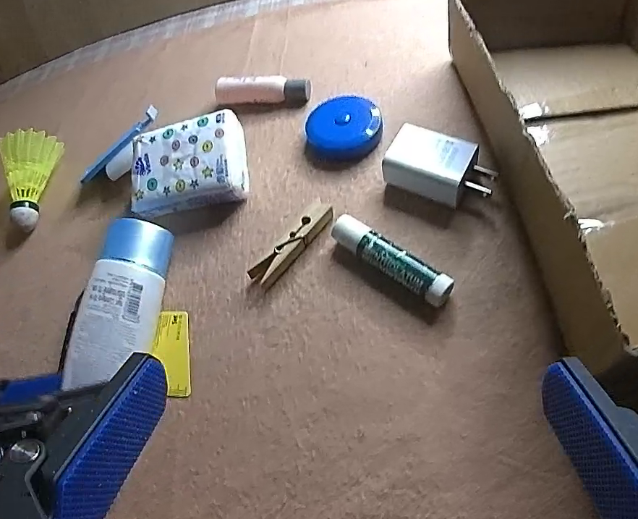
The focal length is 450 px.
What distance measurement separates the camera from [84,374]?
0.199 meters

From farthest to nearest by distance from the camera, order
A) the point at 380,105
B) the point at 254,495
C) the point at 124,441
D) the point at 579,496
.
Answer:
the point at 380,105
the point at 254,495
the point at 579,496
the point at 124,441

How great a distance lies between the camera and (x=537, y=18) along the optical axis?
0.865 feet

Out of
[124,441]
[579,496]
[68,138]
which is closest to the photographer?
[124,441]

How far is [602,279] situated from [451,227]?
0.088m

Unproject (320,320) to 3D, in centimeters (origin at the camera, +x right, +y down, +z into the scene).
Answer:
(0.1, 3.1, 22.8)

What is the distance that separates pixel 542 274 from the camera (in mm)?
207

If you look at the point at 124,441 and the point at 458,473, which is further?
the point at 458,473

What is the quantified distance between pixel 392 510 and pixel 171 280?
178 mm

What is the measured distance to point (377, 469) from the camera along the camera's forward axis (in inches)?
7.37

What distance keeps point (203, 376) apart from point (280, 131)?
17.0 centimetres

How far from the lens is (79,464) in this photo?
0.069 m

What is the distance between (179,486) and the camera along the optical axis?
0.660 feet

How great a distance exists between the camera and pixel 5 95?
463mm

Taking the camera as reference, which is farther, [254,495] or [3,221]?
[3,221]

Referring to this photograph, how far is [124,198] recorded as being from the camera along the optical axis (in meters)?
0.303

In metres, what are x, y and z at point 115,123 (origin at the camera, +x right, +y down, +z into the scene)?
(-0.182, -0.116, 0.352)

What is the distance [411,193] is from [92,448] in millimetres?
216

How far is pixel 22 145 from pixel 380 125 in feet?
0.942

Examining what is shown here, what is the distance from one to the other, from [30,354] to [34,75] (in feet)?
1.334

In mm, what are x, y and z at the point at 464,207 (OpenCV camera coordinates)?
(81, -29, 240)

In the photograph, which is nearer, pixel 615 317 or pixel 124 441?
pixel 124 441

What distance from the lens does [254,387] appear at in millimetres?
219
